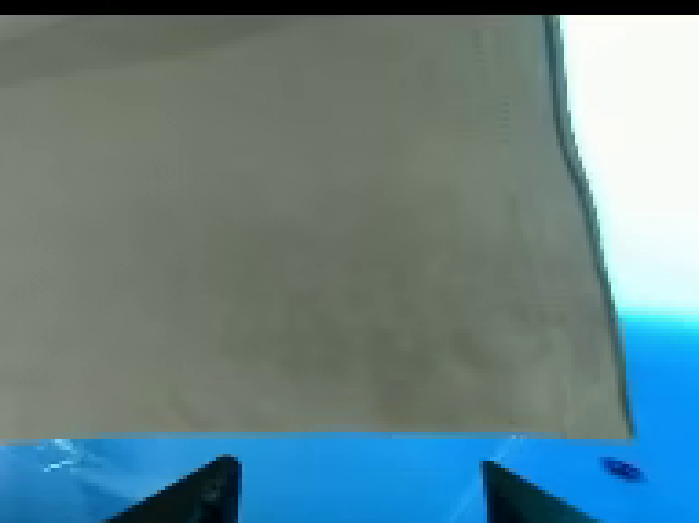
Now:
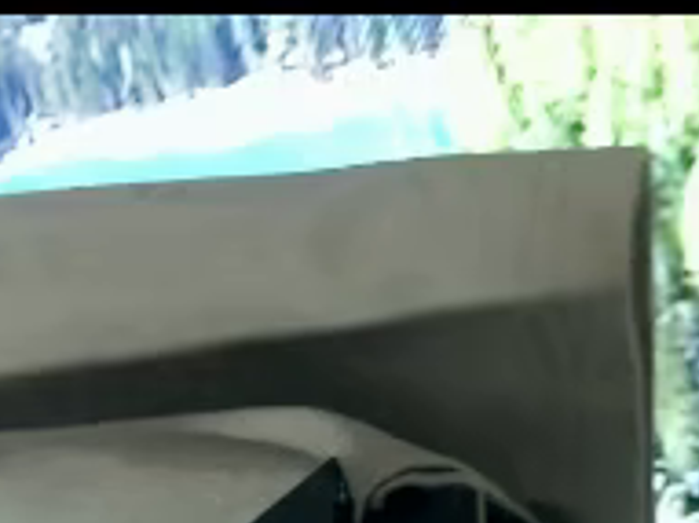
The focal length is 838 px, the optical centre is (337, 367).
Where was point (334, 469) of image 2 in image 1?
on the gripper
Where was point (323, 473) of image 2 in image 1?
on the gripper
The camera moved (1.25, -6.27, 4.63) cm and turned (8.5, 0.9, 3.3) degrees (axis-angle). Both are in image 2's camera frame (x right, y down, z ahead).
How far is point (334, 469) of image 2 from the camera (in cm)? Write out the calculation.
Match in image 1: it moves with the camera, so can't triangulate
Depth ≈ 15.7 cm
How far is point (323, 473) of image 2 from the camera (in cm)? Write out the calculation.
Match in image 1: it moves with the camera, so can't triangulate
Depth ≈ 15.6 cm
